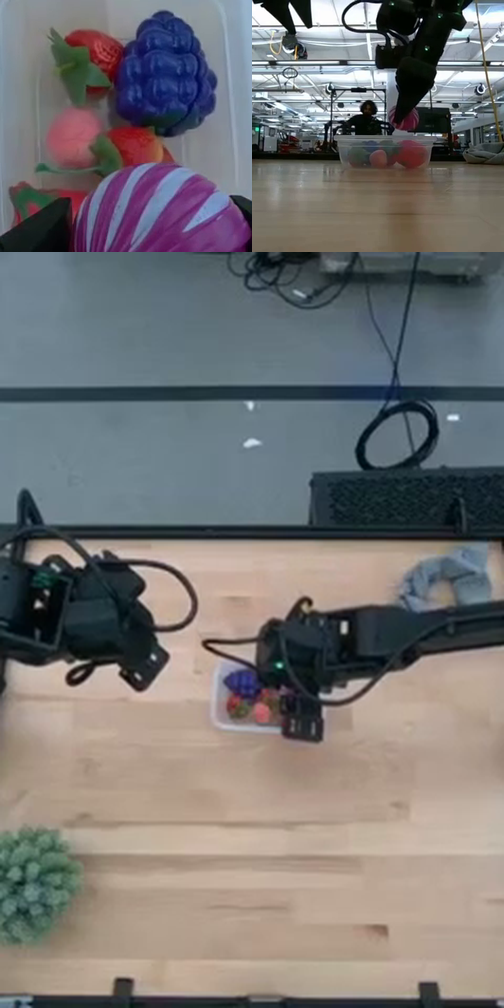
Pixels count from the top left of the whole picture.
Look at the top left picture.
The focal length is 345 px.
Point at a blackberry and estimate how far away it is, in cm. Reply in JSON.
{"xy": [164, 72], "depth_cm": 15.1}
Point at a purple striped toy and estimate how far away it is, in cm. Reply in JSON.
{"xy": [159, 245], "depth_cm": 7.9}
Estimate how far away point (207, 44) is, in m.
0.203
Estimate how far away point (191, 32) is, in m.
0.164
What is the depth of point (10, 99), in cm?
18.6
